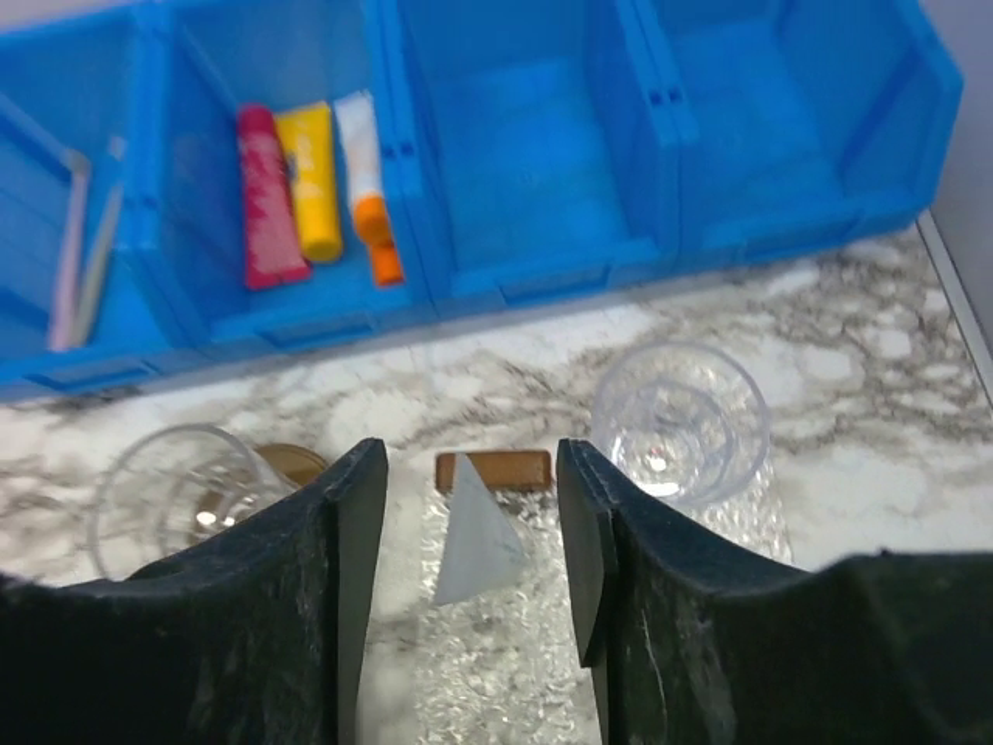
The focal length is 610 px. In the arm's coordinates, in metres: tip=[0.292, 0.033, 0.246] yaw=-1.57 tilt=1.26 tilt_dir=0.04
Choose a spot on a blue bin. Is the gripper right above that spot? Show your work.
Blue bin: pixel (815, 107)
Where the gripper would land: (529, 550)
Gap right in the image ≈ 0.218 m
Gap up in the image ≈ 0.300 m
Image right, in the arm's axes = (cos(yaw), sin(yaw)) = (cos(-1.57), sin(-1.57)) = (0.001, -1.000)
Image up, in the arm's axes = (-sin(yaw), cos(yaw)) = (1.000, 0.001)
Move = gap right × image right + gap up × image up = 0.218 × (0.001, -1.000) + 0.300 × (1.000, 0.001) = (0.300, -0.218) m
New position = tip + move = (0.292, 0.033) + (0.300, -0.218) = (0.592, -0.185) m
Length of the move = √(0.300² + (-0.218)²) = 0.371 m
Lined up (within 0.02 m)? 0.371 ≥ 0.02, so no
